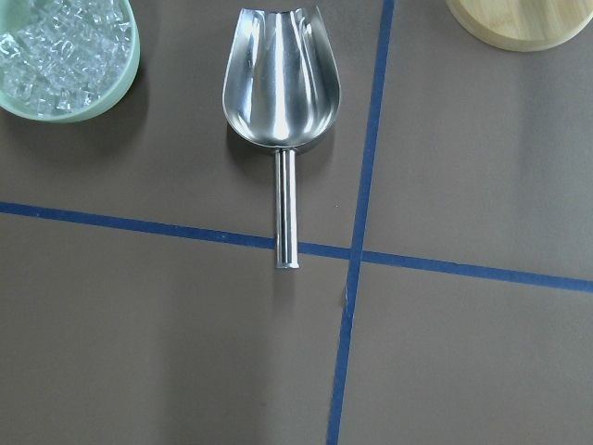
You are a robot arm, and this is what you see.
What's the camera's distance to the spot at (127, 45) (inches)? 14.0 in.
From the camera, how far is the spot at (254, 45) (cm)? 37.0 cm.
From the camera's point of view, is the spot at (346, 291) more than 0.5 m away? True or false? False.
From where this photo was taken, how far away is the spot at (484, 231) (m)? 0.377 m.
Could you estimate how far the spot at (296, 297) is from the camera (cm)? 37.5 cm.
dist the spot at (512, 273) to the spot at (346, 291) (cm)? 14.6 cm.
